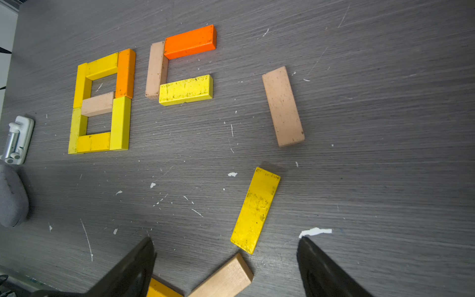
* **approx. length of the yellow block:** 9.2 cm
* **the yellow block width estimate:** 3.1 cm
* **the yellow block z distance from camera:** 19.7 cm
